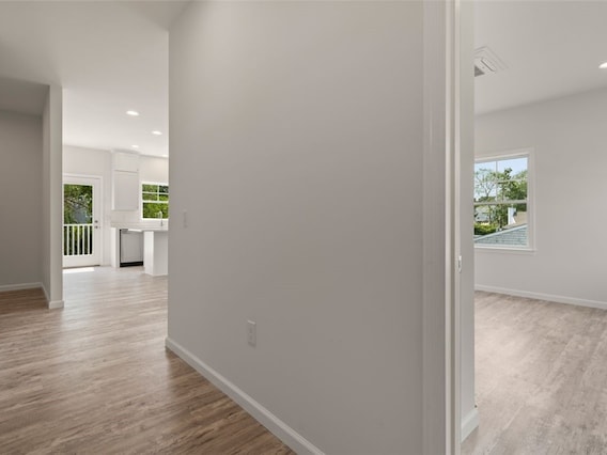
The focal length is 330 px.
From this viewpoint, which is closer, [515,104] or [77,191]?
[515,104]

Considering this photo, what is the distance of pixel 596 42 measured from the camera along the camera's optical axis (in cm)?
293

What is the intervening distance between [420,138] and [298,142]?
0.58 meters

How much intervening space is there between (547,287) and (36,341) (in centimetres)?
563

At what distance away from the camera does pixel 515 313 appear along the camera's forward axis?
3736mm

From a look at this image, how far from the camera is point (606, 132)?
3.93m

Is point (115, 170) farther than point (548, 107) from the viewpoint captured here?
Yes

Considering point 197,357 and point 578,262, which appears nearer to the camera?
point 197,357

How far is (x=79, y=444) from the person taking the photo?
149cm

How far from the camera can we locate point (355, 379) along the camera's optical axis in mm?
1236

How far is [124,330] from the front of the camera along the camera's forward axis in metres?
3.01

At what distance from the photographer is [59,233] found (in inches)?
151

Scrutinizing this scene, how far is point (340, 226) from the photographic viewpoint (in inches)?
50.8

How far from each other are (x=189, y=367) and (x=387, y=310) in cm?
169

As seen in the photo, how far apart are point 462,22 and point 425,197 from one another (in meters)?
0.91

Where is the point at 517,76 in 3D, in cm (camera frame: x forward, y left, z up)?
(362, -230, 163)

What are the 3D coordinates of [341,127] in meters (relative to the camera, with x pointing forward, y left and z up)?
(1.28, -0.14, 0.38)

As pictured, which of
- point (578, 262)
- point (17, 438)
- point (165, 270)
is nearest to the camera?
point (17, 438)

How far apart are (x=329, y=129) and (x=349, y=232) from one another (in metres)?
0.42

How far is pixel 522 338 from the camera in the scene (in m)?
2.93

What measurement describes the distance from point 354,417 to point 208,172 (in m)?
1.58

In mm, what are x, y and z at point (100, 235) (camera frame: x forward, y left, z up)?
(7253, 4437, -175)

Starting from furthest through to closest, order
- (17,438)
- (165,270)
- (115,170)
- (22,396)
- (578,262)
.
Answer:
(115,170) → (165,270) → (578,262) → (22,396) → (17,438)
